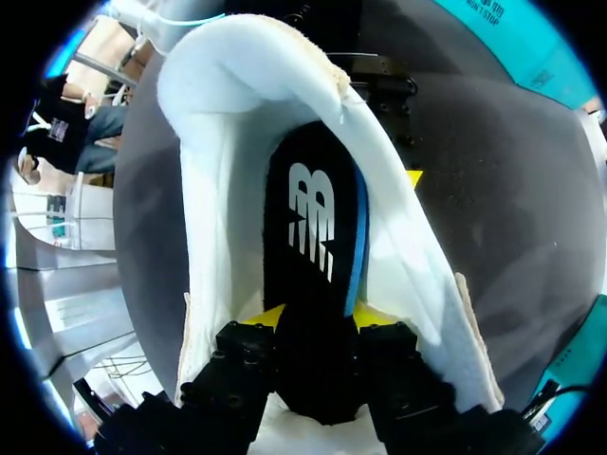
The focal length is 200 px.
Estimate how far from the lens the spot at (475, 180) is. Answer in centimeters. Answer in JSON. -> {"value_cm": 11.8}
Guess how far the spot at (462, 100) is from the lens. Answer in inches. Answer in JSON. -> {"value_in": 4.6}
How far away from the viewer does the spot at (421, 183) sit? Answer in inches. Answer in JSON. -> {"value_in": 5.0}
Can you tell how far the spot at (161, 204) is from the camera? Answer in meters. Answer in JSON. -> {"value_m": 0.173}
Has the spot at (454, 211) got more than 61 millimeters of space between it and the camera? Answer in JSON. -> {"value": true}
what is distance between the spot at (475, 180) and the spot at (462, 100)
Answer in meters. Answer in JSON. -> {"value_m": 0.082}
